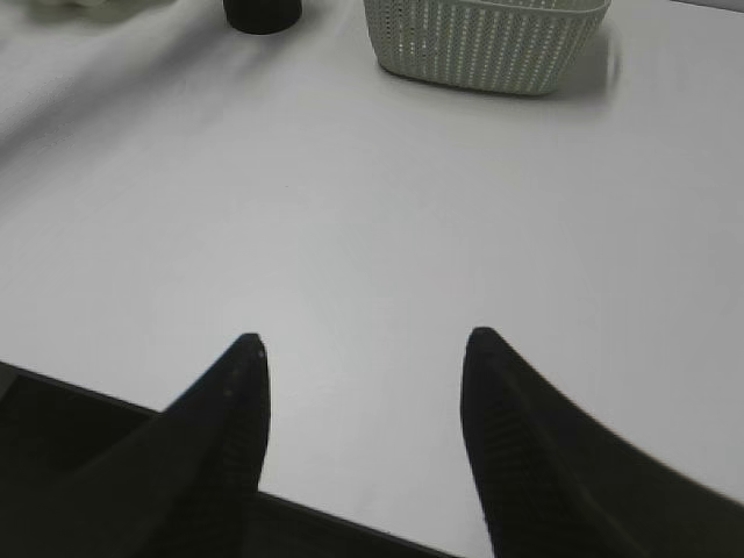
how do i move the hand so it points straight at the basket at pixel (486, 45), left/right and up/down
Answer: 4.1 inches to the right / 1.5 inches up.
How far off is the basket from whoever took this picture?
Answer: 18.4 inches.
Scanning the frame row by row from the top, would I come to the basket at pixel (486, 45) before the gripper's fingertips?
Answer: Yes.
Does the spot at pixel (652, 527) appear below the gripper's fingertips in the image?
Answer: Yes.
